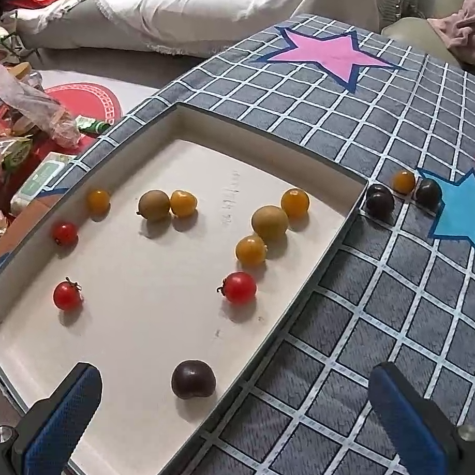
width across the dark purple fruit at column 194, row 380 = 0.027 metres
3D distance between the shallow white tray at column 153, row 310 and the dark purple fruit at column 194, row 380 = 0.067 metres
